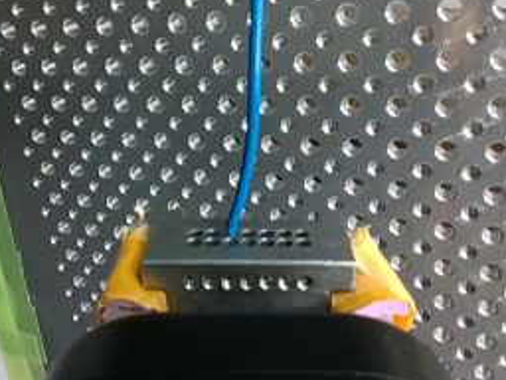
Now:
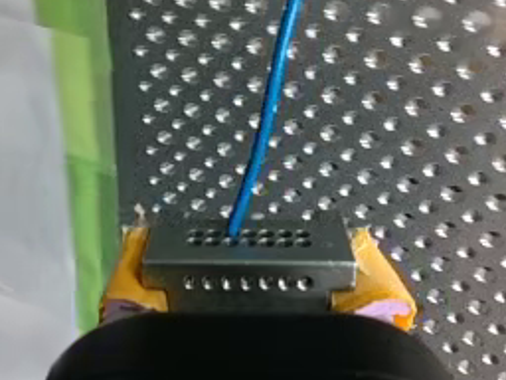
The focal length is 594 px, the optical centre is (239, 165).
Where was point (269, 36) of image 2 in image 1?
[111, 14]
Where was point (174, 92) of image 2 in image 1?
[36, 86]
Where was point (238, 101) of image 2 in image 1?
[97, 86]
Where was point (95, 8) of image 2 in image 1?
out of view
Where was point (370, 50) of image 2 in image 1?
[204, 12]
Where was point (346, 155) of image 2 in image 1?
[208, 124]
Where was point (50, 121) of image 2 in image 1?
out of view
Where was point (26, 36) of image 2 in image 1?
out of view
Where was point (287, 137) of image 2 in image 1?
[149, 115]
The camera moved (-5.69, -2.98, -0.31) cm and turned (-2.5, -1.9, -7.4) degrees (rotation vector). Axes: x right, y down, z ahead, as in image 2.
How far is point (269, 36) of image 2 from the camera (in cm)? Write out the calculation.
In image 1: (111, 14)
Lens distortion: small
Without the rotation = (111, 14) rotated by (2.5, 1.9, 7.4) degrees = (152, -27)
Disparity in x = 152 - 269 = -117 px
Pixels from centre = 152 - 239 = -87 px
Depth = (focal length × move right - pixels from centre × move ahead) / disparity = (594 × (-5.69) - (-87) × (-0.31)) / (-117) = (-3379.86 - 26.97) / (-117) = -3406.83 / (-117) = 29.1 cm
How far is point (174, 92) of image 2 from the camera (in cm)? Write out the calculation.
In image 1: (36, 86)
Lens distortion: small
Without the rotation = (36, 86) rotated by (2.5, 1.9, 7.4) degrees = (70, 36)
Disparity in x = 70 - 174 = -104 px
Pixels from centre = 70 - 239 = -169 px
Depth = (focal length × move right - pixels from centre × move ahead) / disparity = (594 × (-5.69) - (-169) × (-0.31)) / (-104) = (-3379.86 - 52.39) / (-104) = -3432.25 / (-104) = 33.0 cm
